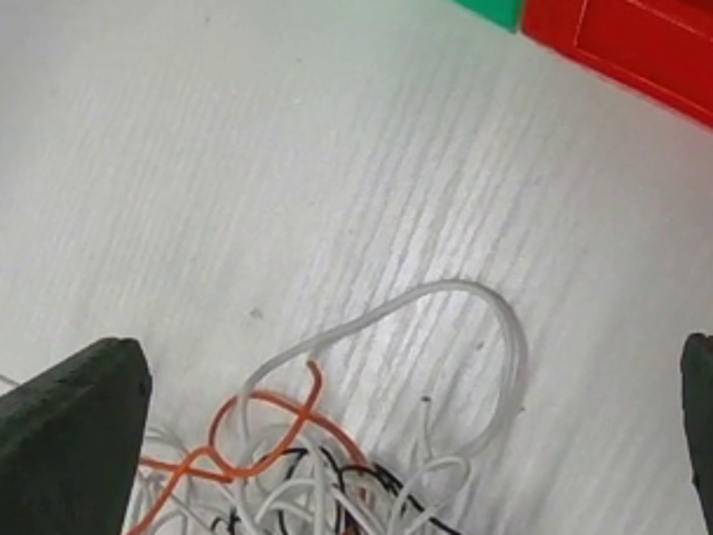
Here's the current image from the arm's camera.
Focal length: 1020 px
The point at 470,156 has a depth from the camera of 28 centimeters.
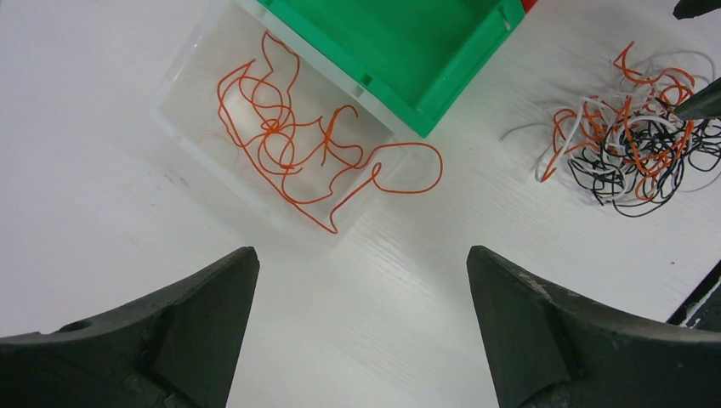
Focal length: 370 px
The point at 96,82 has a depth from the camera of 36 centimeters.
